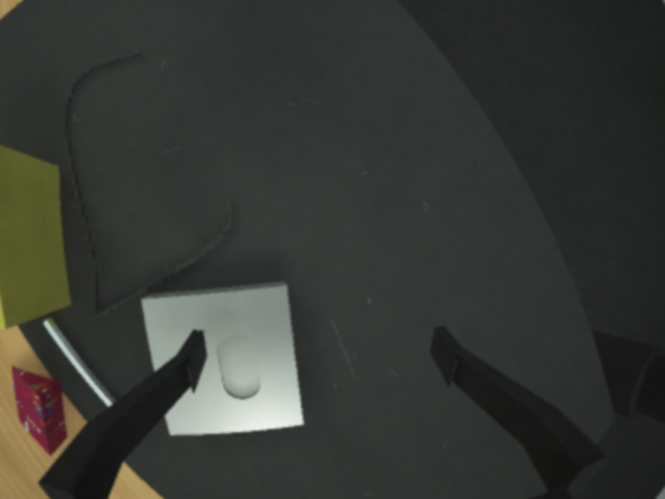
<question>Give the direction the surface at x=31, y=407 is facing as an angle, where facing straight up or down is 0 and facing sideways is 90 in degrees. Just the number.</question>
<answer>32</answer>
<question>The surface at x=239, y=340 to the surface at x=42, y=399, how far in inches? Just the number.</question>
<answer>5</answer>
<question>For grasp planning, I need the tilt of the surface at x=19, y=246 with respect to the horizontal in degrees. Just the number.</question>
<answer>90</answer>
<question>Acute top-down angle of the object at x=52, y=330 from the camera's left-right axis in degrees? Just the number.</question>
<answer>51</answer>
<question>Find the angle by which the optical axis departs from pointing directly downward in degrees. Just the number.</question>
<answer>12</answer>
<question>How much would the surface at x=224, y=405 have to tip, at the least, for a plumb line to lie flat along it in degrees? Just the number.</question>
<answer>89</answer>
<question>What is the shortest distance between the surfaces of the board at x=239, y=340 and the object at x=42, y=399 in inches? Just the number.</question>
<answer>3</answer>
